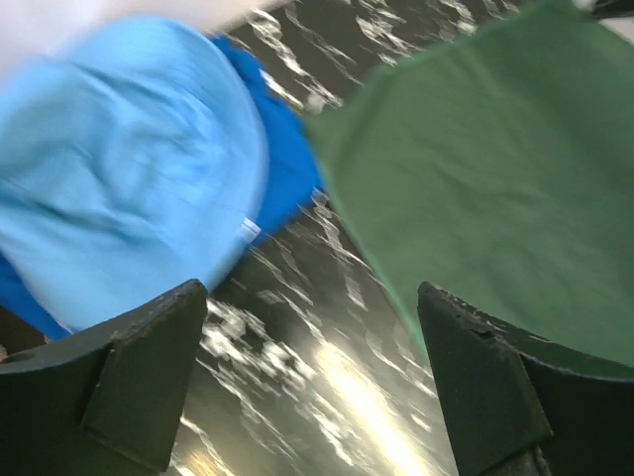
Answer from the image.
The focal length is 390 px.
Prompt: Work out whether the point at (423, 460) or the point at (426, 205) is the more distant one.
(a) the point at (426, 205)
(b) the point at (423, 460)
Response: (a)

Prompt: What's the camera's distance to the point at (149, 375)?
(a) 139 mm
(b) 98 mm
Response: (b)

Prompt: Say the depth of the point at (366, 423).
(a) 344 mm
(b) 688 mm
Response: (a)

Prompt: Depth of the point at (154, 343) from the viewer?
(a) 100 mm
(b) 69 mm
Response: (a)

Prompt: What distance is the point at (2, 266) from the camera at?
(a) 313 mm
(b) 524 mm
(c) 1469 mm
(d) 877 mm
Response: (a)

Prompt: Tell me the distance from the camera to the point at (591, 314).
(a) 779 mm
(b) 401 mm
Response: (b)

